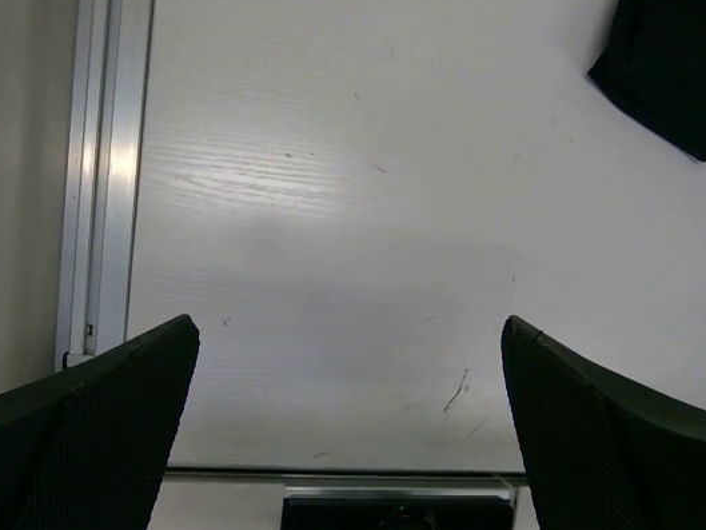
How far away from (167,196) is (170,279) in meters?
0.061

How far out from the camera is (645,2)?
0.422m

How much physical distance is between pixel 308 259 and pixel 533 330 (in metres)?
0.293

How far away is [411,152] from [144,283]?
226 millimetres

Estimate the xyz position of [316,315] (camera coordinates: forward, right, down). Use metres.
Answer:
(0.415, -0.028, 0.040)

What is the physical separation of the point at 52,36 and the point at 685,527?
43.6 cm

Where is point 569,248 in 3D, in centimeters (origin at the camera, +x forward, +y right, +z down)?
(44.4, 18.6, -1.4)

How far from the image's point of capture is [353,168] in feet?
1.338

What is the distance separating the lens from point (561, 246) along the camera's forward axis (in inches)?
17.44

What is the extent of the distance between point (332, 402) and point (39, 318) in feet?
0.748

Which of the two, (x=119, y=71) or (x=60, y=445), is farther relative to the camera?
(x=119, y=71)

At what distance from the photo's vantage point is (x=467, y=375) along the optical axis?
0.441 meters

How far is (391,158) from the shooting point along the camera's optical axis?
412 mm

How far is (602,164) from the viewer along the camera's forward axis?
1.449ft

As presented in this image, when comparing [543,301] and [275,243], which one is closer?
[275,243]

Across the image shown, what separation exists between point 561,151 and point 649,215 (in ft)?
0.338

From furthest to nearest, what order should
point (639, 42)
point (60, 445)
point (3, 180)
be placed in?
point (639, 42) > point (3, 180) > point (60, 445)

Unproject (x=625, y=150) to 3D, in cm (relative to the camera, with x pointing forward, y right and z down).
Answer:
(44.4, 23.5, -9.9)

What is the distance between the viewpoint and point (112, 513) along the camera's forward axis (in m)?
0.101

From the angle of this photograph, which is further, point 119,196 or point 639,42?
point 639,42

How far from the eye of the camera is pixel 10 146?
1.207 ft

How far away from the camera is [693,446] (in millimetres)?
60

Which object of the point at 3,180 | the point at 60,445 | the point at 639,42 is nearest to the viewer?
the point at 60,445
